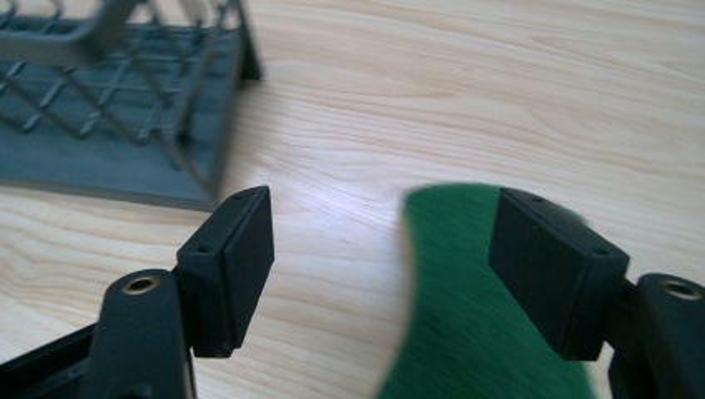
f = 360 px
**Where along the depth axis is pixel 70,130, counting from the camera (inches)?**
7.0

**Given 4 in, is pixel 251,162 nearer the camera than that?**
no

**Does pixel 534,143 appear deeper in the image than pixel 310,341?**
yes

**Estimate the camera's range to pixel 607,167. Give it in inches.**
7.4

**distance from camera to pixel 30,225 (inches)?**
7.4

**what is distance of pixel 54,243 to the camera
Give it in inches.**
7.2

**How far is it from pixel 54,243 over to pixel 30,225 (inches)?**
0.8

